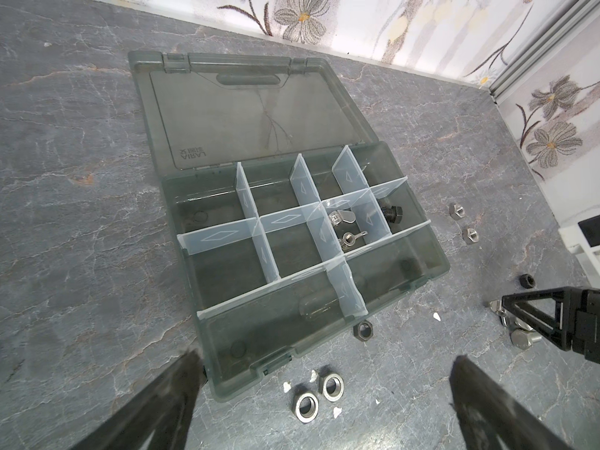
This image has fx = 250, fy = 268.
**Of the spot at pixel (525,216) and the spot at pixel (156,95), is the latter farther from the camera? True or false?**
false

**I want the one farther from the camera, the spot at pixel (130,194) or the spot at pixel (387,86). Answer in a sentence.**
Of the spot at pixel (130,194) and the spot at pixel (387,86), the one farther from the camera is the spot at pixel (387,86).

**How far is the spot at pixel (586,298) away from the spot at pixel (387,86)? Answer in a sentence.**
A straight line from the spot at pixel (586,298) to the spot at pixel (387,86) would be 44.8 cm long.

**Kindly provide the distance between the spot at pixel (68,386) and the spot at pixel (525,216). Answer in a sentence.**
distance from the spot at pixel (68,386) to the spot at pixel (525,216) is roughly 71.2 cm

